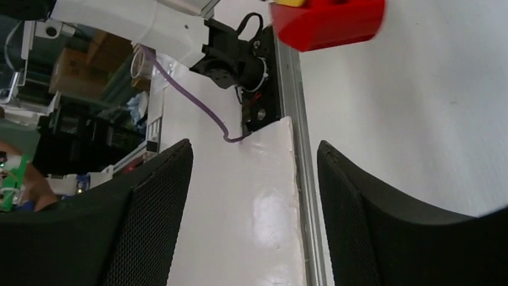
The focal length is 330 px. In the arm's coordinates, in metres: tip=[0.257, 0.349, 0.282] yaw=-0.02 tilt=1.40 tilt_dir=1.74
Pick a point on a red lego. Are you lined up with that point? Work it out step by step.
Red lego: pixel (334, 18)
Where the gripper would land if it went straight down: (466, 206)
Offset right in the picture: about 0.053 m, after correcting for the viewing angle (in raw pixels, the point is left of the landing spot)
Offset up in the picture: about 0.036 m
Picture right, in the arm's axes = (cos(yaw), sin(yaw)) = (cos(-0.02), sin(-0.02)) = (1.000, -0.020)
Picture up, in the arm's axes = (-sin(yaw), cos(yaw)) = (0.020, 1.000)
Move = offset right * picture right + offset up * picture up = 0.053 * (1.000, -0.020) + 0.036 * (0.020, 1.000) = (0.054, 0.035) m
Target = tip + move = (0.257, 0.349) + (0.054, 0.035) = (0.311, 0.384) m
Length of the move = sqrt(0.054^2 + 0.035^2) = 0.064 m
Lined up (within 0.02 m)? 0.064 >= 0.02, so no
